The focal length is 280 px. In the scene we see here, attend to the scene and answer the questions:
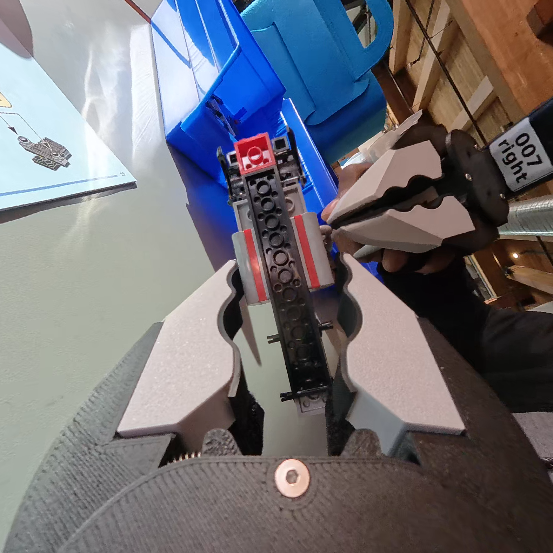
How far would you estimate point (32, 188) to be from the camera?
139mm

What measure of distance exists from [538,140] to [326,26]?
55.4 centimetres

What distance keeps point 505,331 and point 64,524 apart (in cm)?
41.0

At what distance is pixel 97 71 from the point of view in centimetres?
23.9

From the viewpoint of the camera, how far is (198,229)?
0.804ft

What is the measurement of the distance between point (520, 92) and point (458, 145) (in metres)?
4.110

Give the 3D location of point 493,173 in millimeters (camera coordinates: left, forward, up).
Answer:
(-159, 200, 74)

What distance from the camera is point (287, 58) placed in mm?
589

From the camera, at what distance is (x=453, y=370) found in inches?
2.81

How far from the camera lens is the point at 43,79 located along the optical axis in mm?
184

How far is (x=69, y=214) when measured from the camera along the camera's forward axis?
0.150 meters

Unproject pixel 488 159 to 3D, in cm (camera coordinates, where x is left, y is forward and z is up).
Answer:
(-15.7, 20.2, 8.4)

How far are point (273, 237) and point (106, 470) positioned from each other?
3.60 inches

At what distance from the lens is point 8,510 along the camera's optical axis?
8.2 cm

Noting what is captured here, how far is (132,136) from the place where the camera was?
23.2 centimetres

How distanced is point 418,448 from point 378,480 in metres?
0.014

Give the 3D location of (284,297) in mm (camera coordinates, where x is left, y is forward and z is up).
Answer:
(-4, 115, -9)

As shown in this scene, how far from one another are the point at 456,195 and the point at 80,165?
233mm
